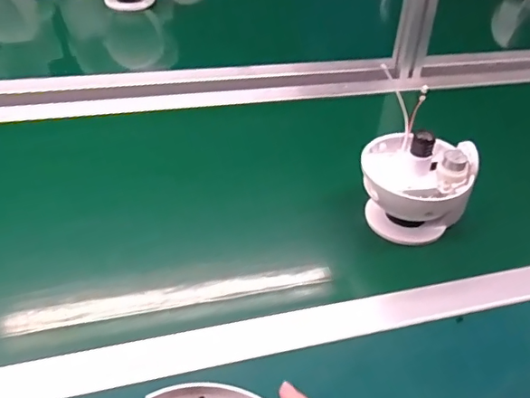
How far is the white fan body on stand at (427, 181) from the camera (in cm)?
57.2
